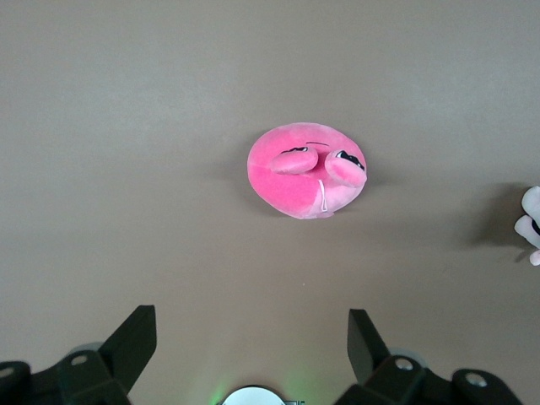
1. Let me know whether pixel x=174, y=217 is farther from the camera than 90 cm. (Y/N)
N
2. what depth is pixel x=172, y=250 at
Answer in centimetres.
62.5 cm
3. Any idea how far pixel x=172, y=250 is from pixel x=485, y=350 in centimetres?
64.7 cm
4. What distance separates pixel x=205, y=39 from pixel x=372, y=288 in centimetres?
54.1 cm
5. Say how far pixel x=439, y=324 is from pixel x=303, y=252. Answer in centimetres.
30.6 cm
